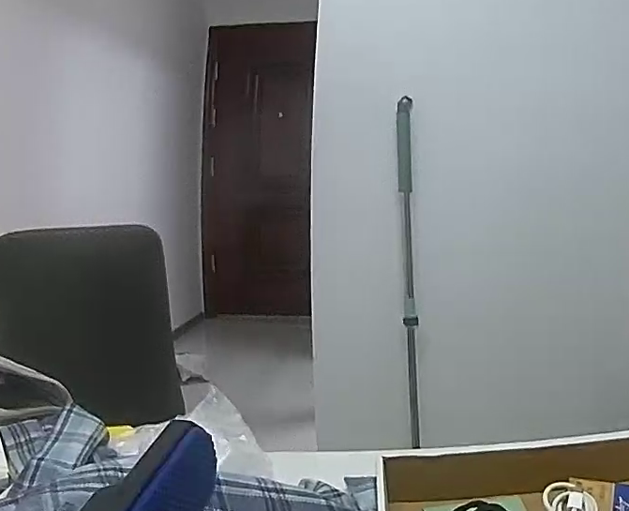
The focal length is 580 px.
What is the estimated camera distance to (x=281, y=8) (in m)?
3.982

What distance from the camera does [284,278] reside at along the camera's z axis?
4167 millimetres

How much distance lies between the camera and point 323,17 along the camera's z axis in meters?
1.413

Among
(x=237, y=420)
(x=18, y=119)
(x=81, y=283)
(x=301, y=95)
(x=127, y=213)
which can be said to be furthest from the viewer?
(x=301, y=95)

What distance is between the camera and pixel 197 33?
12.775 feet

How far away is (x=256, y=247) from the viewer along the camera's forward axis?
13.727 feet

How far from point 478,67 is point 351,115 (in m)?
0.345

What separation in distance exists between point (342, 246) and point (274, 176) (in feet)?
8.944

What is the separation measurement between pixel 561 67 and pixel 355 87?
0.535m

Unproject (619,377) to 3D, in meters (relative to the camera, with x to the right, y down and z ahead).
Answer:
(0.813, 0.338, 1.380)

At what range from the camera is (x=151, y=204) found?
3390mm

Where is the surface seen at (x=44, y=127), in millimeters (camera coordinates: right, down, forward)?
(-1172, -521, 2219)

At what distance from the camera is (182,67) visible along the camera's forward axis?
369.6cm

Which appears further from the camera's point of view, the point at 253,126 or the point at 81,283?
the point at 253,126

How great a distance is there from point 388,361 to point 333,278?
0.256 meters

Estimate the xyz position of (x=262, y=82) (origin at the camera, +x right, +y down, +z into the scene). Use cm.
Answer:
(-41.0, -123.7, 406.4)

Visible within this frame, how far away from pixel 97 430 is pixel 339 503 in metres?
0.215

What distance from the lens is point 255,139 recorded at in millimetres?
4109

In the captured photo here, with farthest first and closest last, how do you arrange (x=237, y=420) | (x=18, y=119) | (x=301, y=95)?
(x=301, y=95), (x=18, y=119), (x=237, y=420)

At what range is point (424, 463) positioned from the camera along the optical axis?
15.23 inches

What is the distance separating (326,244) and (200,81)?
303.9cm

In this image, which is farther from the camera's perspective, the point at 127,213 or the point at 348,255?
the point at 127,213
